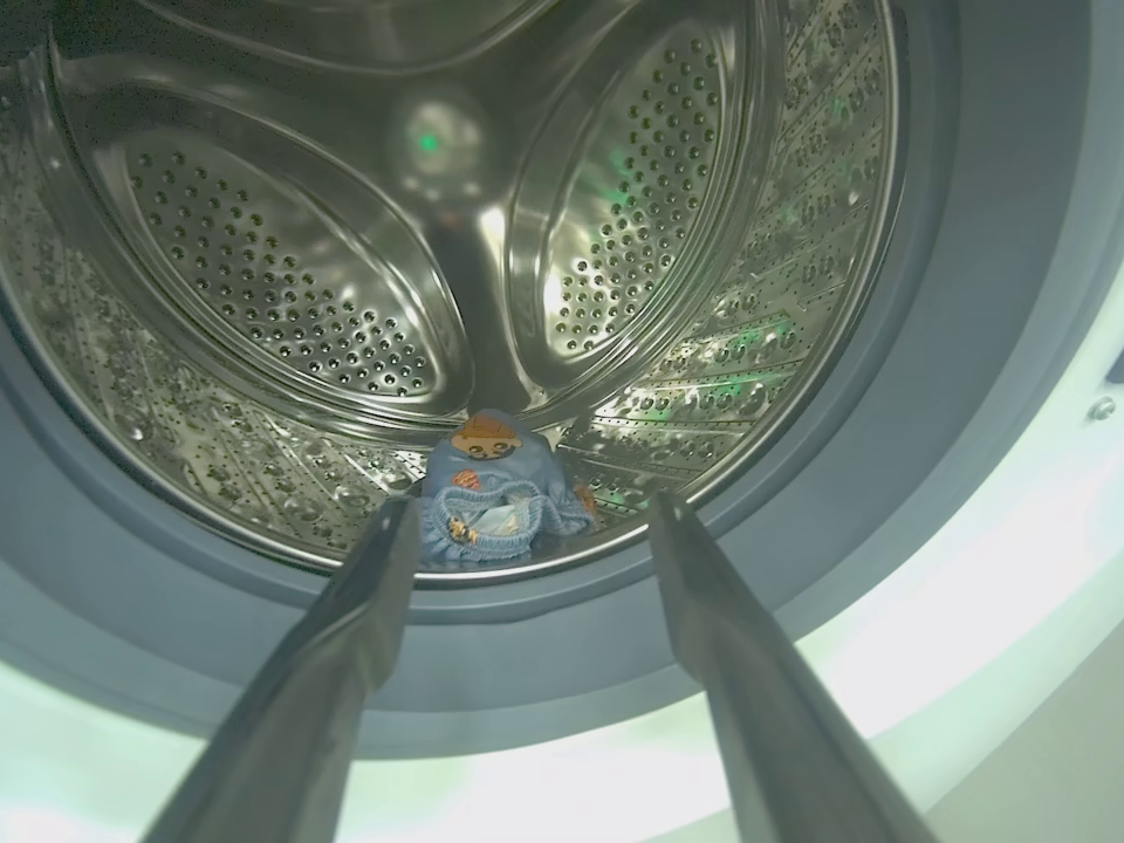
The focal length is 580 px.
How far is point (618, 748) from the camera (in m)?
0.256
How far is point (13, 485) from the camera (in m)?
0.144
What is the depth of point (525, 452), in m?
0.359
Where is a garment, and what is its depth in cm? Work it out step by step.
Position in the image: (500, 495)
Edge pixels: (423, 494), (566, 475)
Size in pixels = sqrt((566 - 423)^2 + (494 - 475)^2) = 144 px
Physical size: about 8.5 cm
Distance from the camera = focal length * physical size / size in pixels = 580 * 8.5 / 144 = 34.2 cm
